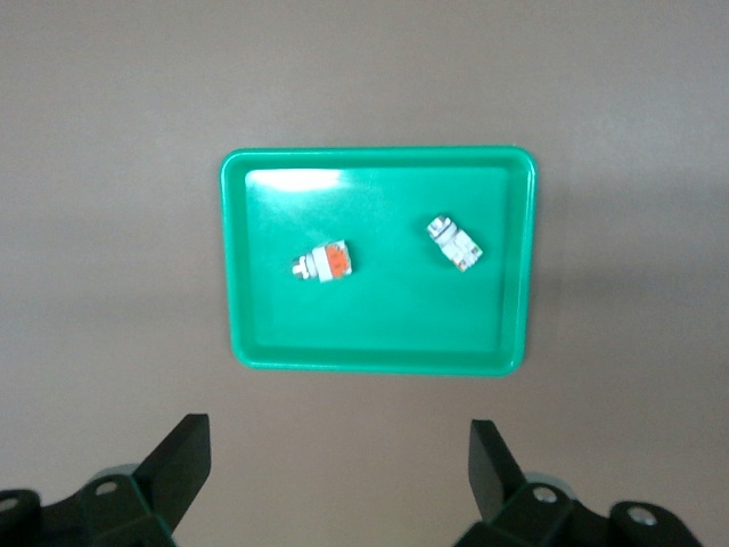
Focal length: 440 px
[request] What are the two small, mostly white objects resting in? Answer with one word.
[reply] Tray
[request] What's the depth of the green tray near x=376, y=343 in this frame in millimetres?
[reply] 528
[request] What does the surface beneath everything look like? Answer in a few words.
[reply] A plain, smooth greyish-beige surface
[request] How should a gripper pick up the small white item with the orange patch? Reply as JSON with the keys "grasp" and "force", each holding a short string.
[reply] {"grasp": "pinch across its narrow sides from above", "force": "gentle"}
